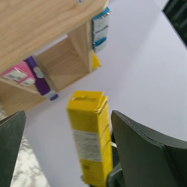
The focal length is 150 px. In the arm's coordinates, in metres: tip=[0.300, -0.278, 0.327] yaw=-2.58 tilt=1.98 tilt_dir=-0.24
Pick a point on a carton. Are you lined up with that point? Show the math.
Carton: pixel (90, 136)
Going straight down, the gripper lands at: (68, 114)
Error right in the picture ≈ 0.036 m
Error up in the picture ≈ 0.021 m (as if seen from straight overhead; perspective puts the point's pixel below the landing spot)
Picture right, in the arm's axes = (cos(yaw), sin(yaw)) = (cos(-2.58), sin(-2.58)) = (-0.846, -0.533)
Picture up, in the arm's axes = (-sin(yaw), cos(yaw)) = (0.533, -0.846)
Move = error right * picture right + error up * picture up = 0.036 * (-0.846, -0.533) + 0.021 * (0.533, -0.846) = (-0.019, -0.037) m
Target = tip + move = (0.300, -0.278) + (-0.019, -0.037) = (0.281, -0.315) m
Distance to move = sqrt((-0.019)^2 + (-0.037)^2) = 0.042 m
Lined up (within 0.02 m)? 0.042 >= 0.02, so no
